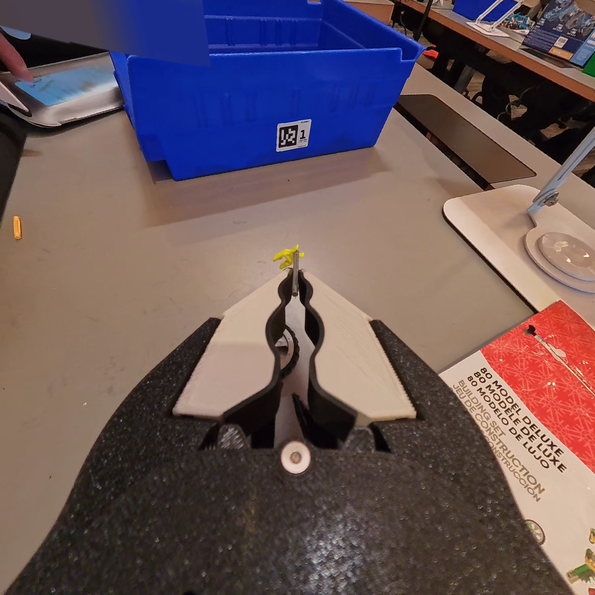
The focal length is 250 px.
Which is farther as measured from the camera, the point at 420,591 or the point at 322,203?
the point at 322,203

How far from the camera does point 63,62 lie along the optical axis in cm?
32.6

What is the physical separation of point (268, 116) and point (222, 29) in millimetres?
196

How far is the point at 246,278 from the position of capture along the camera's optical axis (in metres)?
0.209

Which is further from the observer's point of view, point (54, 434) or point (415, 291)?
point (415, 291)

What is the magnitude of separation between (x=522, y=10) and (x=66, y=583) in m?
2.360

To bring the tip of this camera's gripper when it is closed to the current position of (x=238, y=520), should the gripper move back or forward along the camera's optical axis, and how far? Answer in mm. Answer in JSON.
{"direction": "back", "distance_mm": 110}

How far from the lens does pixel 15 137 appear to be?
0.845ft

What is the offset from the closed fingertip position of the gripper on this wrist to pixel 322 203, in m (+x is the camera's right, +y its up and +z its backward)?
(0.026, 0.086, -0.117)

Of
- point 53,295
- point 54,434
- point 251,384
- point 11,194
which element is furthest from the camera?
point 11,194

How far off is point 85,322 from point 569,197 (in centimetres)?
54.7

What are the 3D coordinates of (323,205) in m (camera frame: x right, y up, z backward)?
(0.028, 0.099, -0.268)

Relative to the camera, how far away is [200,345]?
0.083 metres

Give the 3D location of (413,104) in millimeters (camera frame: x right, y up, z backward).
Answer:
(200, 332, -429)

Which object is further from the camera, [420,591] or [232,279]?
[232,279]

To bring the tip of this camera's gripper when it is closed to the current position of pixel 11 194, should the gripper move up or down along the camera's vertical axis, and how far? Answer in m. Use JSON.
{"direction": "up", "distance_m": 0.079}

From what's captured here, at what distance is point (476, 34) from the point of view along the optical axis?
52.06 inches

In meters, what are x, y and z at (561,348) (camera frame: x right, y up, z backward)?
(0.210, -0.041, -0.199)

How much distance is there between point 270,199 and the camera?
26.4 cm

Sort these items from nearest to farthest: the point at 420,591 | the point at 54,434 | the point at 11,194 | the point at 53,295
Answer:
the point at 420,591 → the point at 54,434 → the point at 53,295 → the point at 11,194

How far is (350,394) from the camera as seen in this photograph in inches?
2.69

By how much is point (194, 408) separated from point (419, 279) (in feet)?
0.719

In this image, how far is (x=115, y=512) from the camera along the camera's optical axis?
4.4 cm

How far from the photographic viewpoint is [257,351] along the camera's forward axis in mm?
81

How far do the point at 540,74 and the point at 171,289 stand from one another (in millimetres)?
1862

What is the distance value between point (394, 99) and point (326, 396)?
35.5cm

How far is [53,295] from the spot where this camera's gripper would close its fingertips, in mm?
182
